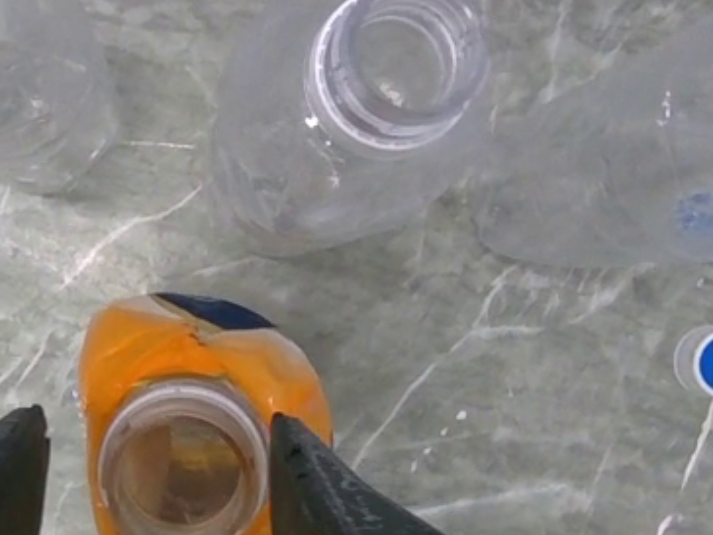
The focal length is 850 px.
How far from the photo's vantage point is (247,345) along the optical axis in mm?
172

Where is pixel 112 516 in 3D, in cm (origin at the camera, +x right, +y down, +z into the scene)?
(-4.4, 4.5, 14.6)

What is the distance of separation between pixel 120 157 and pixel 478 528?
0.719 feet

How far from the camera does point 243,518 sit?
0.495ft

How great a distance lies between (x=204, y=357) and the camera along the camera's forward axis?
0.528 feet

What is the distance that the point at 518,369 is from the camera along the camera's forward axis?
37.6cm

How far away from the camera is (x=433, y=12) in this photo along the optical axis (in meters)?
0.166

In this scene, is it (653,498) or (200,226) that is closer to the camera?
(200,226)

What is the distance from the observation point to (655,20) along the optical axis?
15.40 inches

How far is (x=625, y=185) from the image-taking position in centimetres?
25.3

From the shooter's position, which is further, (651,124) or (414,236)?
(414,236)

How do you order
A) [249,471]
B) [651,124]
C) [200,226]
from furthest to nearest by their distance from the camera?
[200,226] > [651,124] > [249,471]

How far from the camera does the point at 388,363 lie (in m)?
0.365

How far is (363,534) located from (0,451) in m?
0.060

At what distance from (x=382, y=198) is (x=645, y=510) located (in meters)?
0.250

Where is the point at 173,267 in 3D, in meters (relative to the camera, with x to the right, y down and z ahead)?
(-0.077, 0.000, 0.348)

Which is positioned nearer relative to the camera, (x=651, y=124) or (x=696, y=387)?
(x=651, y=124)

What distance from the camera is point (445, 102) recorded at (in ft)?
0.560

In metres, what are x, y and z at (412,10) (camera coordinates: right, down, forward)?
(0.009, -0.047, 0.165)

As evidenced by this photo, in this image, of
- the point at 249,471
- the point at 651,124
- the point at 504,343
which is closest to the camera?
the point at 249,471

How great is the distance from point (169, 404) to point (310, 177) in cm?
6.3

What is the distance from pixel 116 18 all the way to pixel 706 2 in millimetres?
247

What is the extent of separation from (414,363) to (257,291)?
7.3 cm
